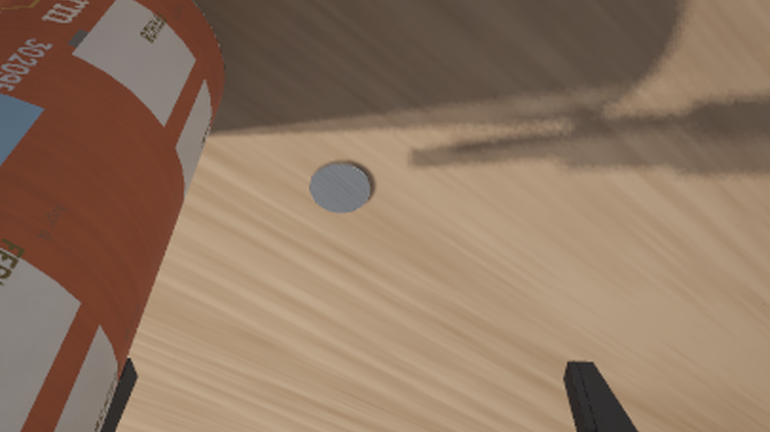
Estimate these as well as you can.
the coin seen at x=340, y=186 approach-axis distance ahead of gripper: 76 mm
side shift to align with the coin seen at x=340, y=186: left 8 mm
required lateral move for pixel x=662, y=292: right
